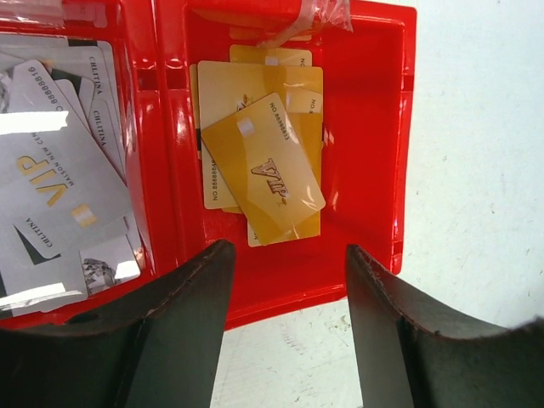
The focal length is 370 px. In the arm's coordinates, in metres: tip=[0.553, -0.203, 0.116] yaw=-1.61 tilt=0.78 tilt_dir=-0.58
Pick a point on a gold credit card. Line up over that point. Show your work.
Gold credit card: at (288, 57)
Going straight down, the gripper lands at: (227, 203)
Gap right in the picture: about 0.042 m
Gap up in the picture: about 0.089 m
Picture right, in the arm's axes = (cos(yaw), sin(yaw)) = (cos(-1.61), sin(-1.61)) = (-0.039, -0.999)
Picture up, in the arm's axes = (-sin(yaw), cos(yaw)) = (0.999, -0.039)
Move = gap right * picture right + gap up * picture up = 0.042 * (-0.039, -0.999) + 0.089 * (0.999, -0.039) = (0.087, -0.045) m
Goal = tip + move = (0.553, -0.203) + (0.087, -0.045) = (0.640, -0.248) m
Distance to move = sqrt(0.087^2 + (-0.045)^2) = 0.098 m
Already lined up (within 0.02 m)? 0.098 >= 0.02, so no
